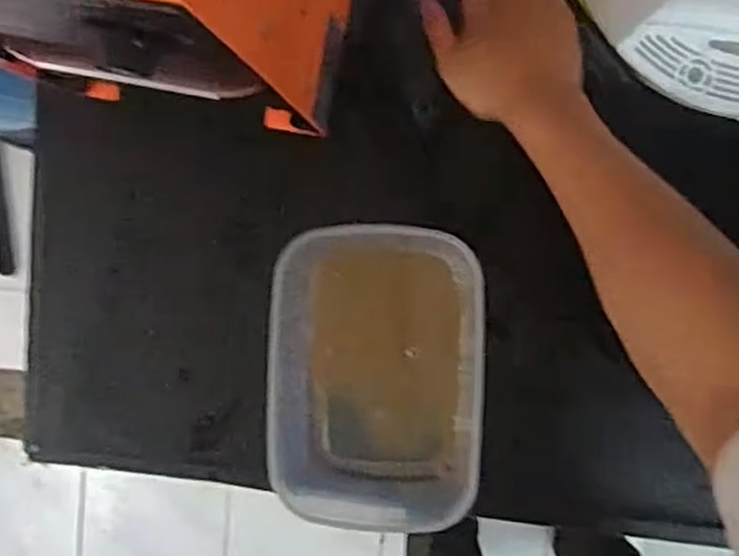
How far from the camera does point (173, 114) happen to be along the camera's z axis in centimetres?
57.9

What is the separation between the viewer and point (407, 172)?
61.6 cm

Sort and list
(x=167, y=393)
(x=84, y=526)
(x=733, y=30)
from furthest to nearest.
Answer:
(x=84, y=526) → (x=167, y=393) → (x=733, y=30)

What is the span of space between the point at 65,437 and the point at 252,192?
10.45 inches

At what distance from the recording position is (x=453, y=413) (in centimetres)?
59.8

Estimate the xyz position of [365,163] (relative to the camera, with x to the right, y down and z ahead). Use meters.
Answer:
(-0.003, -0.092, 0.611)

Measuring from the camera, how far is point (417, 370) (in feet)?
1.941

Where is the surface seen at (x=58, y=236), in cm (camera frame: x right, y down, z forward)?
(-25.4, -3.4, 62.3)

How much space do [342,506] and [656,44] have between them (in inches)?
16.01

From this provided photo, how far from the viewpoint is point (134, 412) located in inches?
24.75

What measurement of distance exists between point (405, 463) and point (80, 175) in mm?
340

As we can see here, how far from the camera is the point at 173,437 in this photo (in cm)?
62.4

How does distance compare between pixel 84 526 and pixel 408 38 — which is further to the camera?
pixel 84 526

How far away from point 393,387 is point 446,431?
53mm

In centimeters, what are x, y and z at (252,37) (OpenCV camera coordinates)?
(-5.0, -10.2, 32.3)

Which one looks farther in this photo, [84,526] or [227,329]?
[84,526]

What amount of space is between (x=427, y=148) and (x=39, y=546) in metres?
1.377

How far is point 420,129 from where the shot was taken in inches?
23.84

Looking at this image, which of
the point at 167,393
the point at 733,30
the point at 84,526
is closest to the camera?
the point at 733,30

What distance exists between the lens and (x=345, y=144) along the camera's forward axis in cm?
60.4

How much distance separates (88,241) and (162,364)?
116 millimetres

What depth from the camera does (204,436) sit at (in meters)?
0.619

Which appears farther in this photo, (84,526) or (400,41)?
(84,526)
